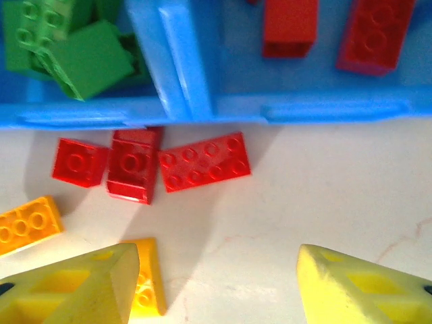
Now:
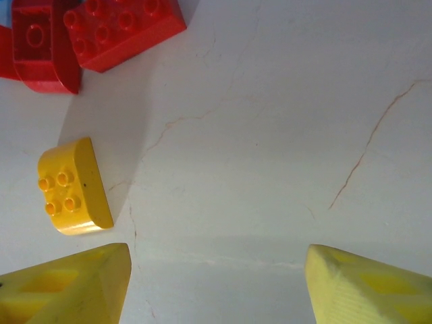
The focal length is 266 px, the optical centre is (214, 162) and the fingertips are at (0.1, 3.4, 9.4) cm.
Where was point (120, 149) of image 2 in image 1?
[182, 251]
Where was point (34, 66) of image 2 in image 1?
[124, 186]
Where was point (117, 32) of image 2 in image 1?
[203, 177]
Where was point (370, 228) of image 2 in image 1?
out of view
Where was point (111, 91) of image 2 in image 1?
[179, 206]
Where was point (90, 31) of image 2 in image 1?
[180, 171]
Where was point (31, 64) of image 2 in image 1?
[123, 185]
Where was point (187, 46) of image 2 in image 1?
[249, 186]
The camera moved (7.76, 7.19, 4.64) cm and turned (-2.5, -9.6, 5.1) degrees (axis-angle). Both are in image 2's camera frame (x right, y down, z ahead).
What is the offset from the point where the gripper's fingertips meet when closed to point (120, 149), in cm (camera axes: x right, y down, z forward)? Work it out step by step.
Same point in image 1: (182, 251)
Lens distortion: small
Corrected for the turn = (182, 251) rotated by (2.5, 9.6, -5.1) degrees = (234, 238)
Disparity in x = 234 − 120 = 114 px
Pixels from centre = 234 − 214 = 20 px
Depth = (focal length × move right − pixels from centre × move ahead) / disparity = (266 × 7.76 − 20 × 4.64) / 114 = (2064.16 − 92.8) / 114 = 1971.36 / 114 = 17.3 cm
Right of the camera = (x − centre x) × depth / focal length = (120 − 214) × 17.3 / 266 = -6.1 cm
Down from the camera = (y − centre y) × depth / focal length = (149 − 162) × 17.3 / 266 = -0.8 cm
Offset = (right, down, depth) − fingertips = (-6.1, -0.8, 17.3) − (0.1, 3.4, 9.4) = (-6.2, -4.2, 7.9) cm
Would the fingertips close on that exact spot? no
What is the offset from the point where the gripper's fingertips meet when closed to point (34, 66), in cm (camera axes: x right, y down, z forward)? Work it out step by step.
Same point in image 1: (124, 186)
Lens distortion: small
Corrected for the turn = (124, 186) rotated by (2.5, 9.6, -5.1) degrees = (173, 179)
Disparity in x = 173 − 34 = 139 px
Pixels from centre = 173 − 214 = -41 px
Depth = (focal length × move right − pixels from centre × move ahead) / disparity = (266 × 7.76 − (-41) × 4.64) / 139 = (2064.16 − (-190.24)) / 139 = 2254.4 / 139 = 16.2 cm
Right of the camera = (x − centre x) × depth / focal length = (34 − 214) × 16.2 / 266 = -11.0 cm
Down from the camera = (y − centre y) × depth / focal length = (66 − 162) × 16.2 / 266 = -5.8 cm
Offset = (right, down, depth) − fingertips = (-11.0, -5.8, 16.2) − (0.1, 3.4, 9.4) = (-11.1, -9.2, 6.8) cm
Would the fingertips close on that exact spot? no
